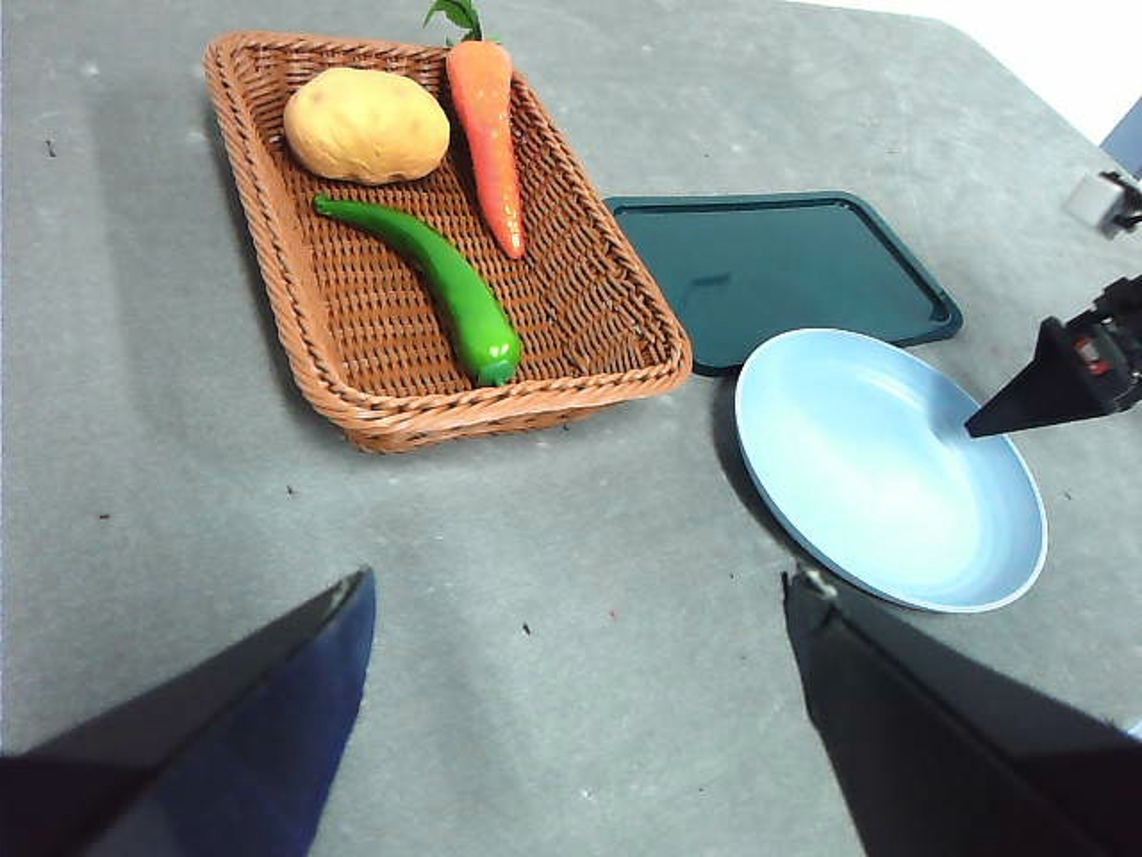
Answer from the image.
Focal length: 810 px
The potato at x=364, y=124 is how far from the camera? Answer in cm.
Its depth is about 45.2cm.

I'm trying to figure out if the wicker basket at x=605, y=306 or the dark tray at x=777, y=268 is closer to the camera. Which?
The wicker basket is in front.

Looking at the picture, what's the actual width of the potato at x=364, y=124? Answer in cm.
Something like 6.1cm.

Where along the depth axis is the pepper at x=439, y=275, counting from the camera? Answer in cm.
About 42.7cm.

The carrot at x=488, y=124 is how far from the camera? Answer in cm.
The carrot at x=488, y=124 sits about 48.9cm away.

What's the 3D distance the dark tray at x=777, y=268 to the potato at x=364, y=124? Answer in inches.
About 11.9in apart.

